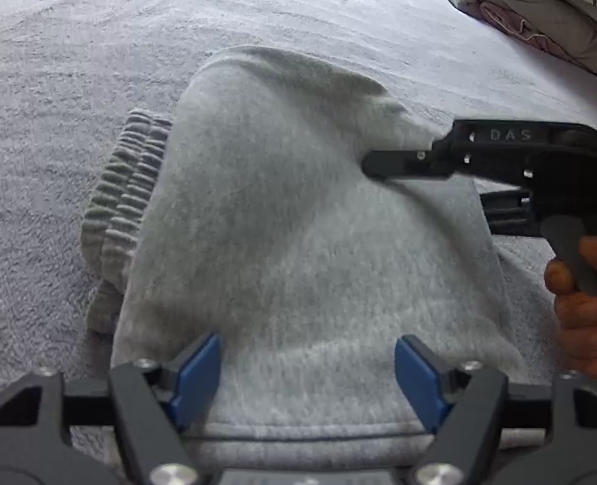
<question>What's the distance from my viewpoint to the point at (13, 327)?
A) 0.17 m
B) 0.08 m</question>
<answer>A)</answer>
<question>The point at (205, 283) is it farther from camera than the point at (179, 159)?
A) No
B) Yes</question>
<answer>A)</answer>
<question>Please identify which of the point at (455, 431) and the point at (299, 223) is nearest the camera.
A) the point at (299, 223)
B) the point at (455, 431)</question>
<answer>B)</answer>
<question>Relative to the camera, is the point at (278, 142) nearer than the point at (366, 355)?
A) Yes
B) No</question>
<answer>B)</answer>
